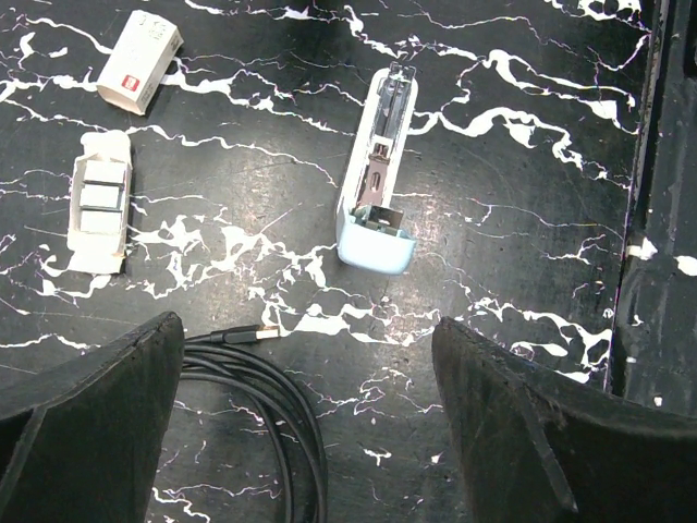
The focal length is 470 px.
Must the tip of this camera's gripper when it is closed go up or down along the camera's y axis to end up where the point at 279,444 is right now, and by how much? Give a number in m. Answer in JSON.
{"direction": "down", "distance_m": 0.083}

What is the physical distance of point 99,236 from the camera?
0.260 metres

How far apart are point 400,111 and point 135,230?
173mm

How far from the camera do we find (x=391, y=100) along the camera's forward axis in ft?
0.931

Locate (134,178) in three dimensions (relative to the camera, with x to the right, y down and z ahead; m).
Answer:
(-0.130, -0.051, 0.277)

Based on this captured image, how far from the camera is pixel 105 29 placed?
0.286m

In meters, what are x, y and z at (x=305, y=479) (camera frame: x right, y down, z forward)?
(-0.025, 0.125, 0.267)

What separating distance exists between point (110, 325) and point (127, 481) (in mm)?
187

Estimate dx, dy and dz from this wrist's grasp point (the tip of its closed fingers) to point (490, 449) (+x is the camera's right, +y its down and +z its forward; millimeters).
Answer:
(44, 21, -46)

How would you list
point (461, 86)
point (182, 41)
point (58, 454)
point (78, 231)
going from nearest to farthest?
point (58, 454) < point (78, 231) < point (182, 41) < point (461, 86)

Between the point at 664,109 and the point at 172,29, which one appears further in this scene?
the point at 664,109

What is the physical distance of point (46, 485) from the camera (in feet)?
0.225

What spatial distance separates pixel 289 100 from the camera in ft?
0.972

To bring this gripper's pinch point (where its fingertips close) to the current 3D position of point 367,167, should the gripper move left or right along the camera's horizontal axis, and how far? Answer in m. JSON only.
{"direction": "right", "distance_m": 0.024}

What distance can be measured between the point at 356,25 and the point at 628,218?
218 mm

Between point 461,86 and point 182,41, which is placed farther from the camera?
point 461,86

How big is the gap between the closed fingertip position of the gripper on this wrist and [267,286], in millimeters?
136

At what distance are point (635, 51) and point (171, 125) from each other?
0.315m

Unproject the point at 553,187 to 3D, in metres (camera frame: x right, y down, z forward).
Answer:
(0.132, -0.047, 0.313)

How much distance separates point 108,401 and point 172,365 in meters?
0.042

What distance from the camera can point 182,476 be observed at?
259 millimetres

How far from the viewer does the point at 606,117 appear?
1.067 feet

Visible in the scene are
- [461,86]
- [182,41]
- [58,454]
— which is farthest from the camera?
[461,86]

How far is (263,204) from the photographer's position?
0.937 ft

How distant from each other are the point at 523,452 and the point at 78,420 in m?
0.080

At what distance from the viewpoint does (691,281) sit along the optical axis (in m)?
0.320

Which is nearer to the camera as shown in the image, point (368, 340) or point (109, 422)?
point (109, 422)
